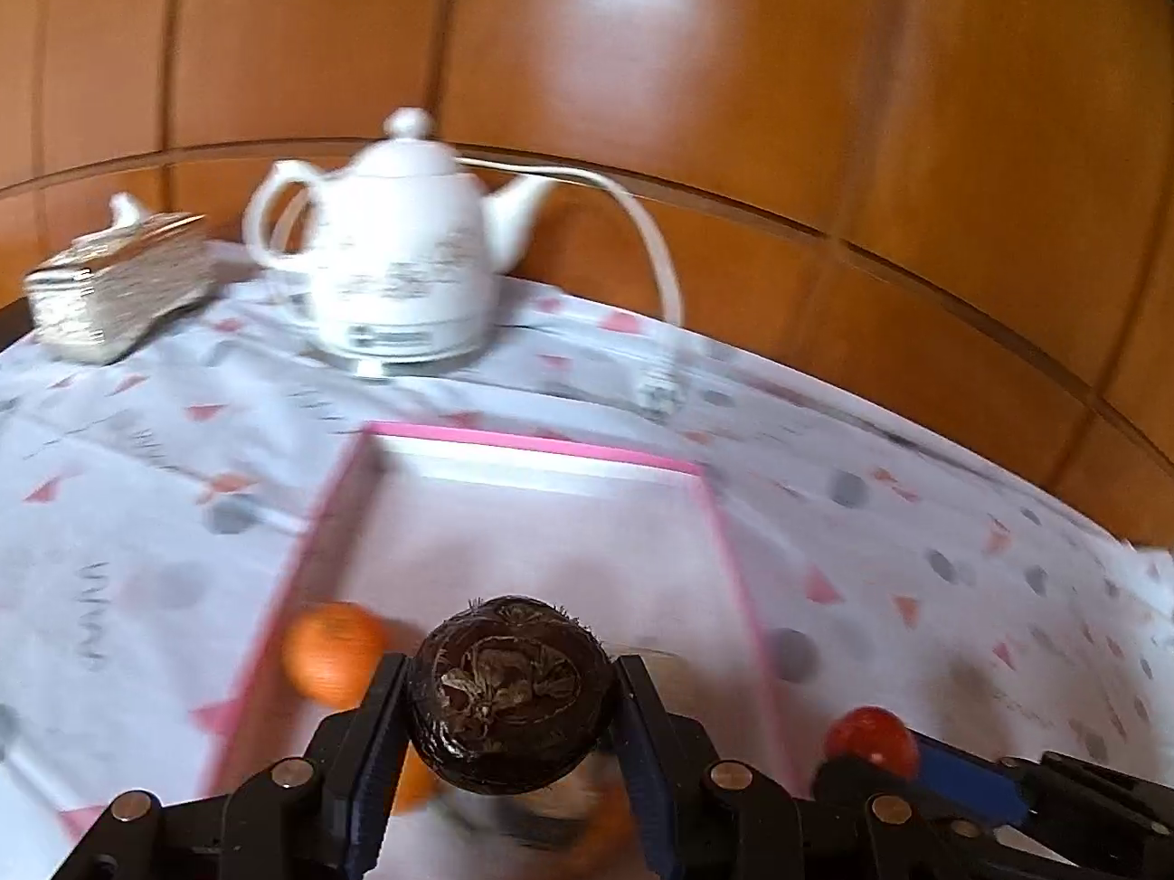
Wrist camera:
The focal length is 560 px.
If the camera pans left, does the woven box seen at 121,302 leave the frame later or earlier than whatever is at the centre right now? later
In top-left-origin pixel coordinates, is the y of the white kettle minus the y of the dark brown hairy fruit seen at 510,709 positive or negative? negative
If the camera were level and pointing due south, would the woven box seen at 121,302 be toward the east or west? east
In a camera frame with z pointing forward, is the z-offset from the white kettle to the dark brown hairy fruit seen at 510,709 negative or positive? negative
